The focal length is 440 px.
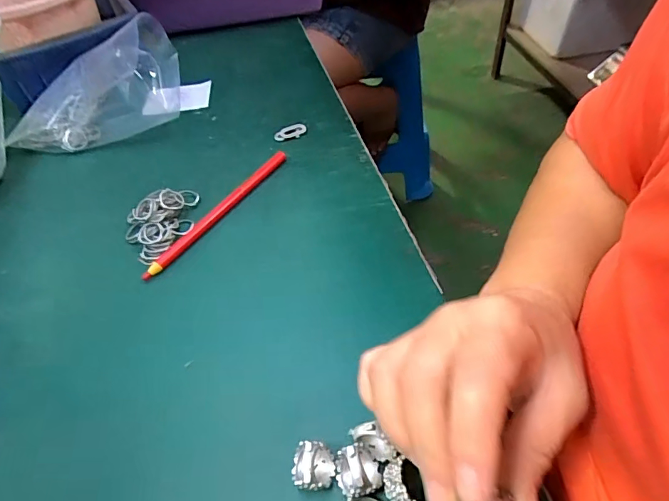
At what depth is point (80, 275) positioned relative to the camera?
0.353m

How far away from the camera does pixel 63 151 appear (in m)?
0.460

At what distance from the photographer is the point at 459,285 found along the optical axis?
116.9 centimetres

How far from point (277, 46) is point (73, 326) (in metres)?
0.419

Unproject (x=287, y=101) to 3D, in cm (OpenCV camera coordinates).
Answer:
(-5.2, -16.5, 48.5)

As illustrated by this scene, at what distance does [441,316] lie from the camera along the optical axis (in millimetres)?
204

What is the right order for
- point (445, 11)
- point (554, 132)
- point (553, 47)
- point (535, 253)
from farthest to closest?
point (445, 11), point (553, 47), point (554, 132), point (535, 253)

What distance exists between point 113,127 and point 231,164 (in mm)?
154

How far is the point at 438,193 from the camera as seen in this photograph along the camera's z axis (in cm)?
137.7

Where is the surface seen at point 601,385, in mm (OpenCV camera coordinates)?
(124, 63, 204)

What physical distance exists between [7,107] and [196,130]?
0.735 ft

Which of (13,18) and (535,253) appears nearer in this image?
(535,253)

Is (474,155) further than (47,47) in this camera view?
Yes

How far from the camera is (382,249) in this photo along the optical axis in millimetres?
350

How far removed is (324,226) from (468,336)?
20.5cm

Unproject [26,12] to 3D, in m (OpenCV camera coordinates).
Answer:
(-0.323, -0.250, 0.462)

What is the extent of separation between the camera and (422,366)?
7.04 inches

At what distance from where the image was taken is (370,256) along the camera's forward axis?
349 millimetres

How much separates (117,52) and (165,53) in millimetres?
48

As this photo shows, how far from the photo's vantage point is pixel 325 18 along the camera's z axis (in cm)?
87.5

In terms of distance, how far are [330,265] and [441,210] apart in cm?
114.4

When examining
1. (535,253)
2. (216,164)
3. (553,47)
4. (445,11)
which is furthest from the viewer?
(445,11)

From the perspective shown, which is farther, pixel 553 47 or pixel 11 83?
pixel 553 47
